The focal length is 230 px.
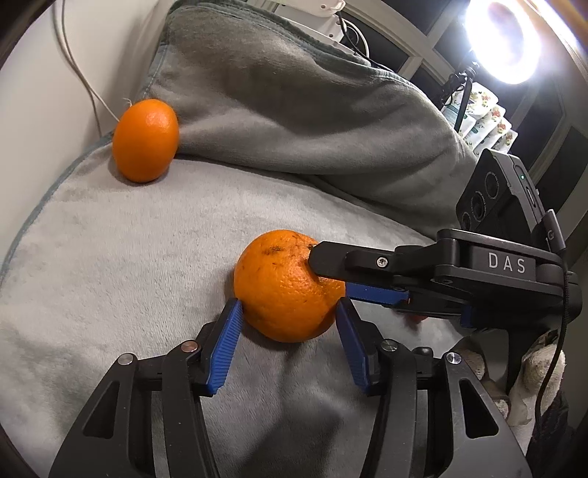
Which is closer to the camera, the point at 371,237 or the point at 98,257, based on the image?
the point at 98,257

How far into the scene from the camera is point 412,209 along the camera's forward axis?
13.56 inches

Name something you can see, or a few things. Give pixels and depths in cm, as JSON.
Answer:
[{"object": "large bumpy orange", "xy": [289, 287], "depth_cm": 11.3}, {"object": "smaller smooth orange", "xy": [145, 142], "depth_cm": 13.9}]

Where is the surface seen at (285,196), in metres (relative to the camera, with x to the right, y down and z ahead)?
(-0.004, -0.053, 0.247)

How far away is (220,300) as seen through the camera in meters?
0.138

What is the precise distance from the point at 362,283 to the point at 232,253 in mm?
102

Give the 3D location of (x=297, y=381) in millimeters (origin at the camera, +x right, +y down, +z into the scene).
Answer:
(5, 86, 123)

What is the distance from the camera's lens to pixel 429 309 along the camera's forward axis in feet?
0.447

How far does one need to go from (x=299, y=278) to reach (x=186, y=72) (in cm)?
24.0

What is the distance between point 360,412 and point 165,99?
32.3 cm

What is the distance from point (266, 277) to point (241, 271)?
0.018m

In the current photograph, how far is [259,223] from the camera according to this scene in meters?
0.202

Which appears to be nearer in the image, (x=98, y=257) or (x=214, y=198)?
(x=98, y=257)

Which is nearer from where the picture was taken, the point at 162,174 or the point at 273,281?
the point at 273,281

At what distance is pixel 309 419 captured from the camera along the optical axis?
0.349ft

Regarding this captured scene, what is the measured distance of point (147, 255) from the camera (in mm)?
131

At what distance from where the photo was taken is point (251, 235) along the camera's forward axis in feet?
0.617

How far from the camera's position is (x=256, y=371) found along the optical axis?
0.382 ft
